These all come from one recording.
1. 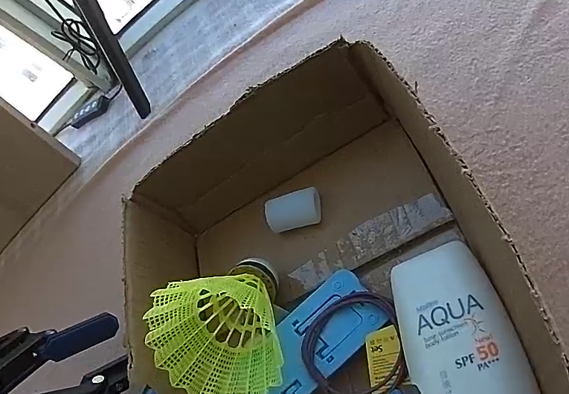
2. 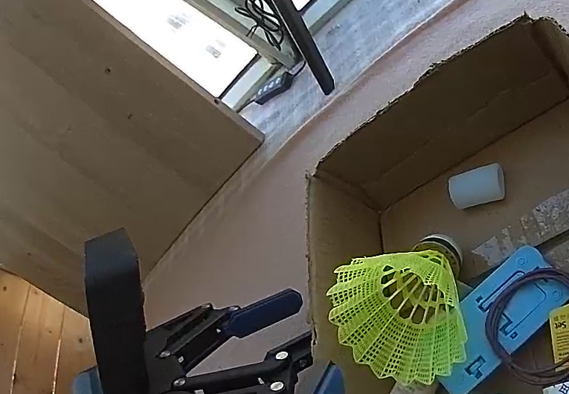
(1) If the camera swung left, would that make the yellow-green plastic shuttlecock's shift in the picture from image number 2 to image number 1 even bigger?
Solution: no
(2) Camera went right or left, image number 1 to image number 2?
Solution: left
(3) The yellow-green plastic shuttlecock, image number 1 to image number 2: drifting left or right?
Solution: right
